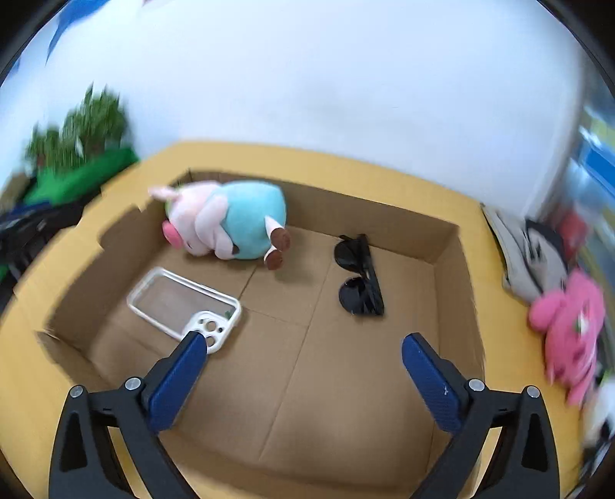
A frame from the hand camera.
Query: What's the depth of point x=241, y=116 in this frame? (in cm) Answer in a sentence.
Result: From the lens, point x=241, y=116 is about 63.4 centimeters away.
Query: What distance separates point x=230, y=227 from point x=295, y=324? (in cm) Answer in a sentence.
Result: As the crow flies, point x=230, y=227 to point x=295, y=324 is 13.6 centimeters.
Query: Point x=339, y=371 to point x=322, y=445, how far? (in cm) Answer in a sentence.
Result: Measured point to point, point x=339, y=371 and point x=322, y=445 are 8.3 centimeters apart.
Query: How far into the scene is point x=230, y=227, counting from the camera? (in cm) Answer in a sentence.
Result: Point x=230, y=227 has a depth from the camera of 26.7 centimeters.
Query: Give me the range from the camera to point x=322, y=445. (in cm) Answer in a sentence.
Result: Point x=322, y=445 appears at a camera distance of 17.3 centimeters.
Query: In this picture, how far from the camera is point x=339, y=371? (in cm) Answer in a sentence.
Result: The camera sees point x=339, y=371 at a depth of 22.8 centimeters.
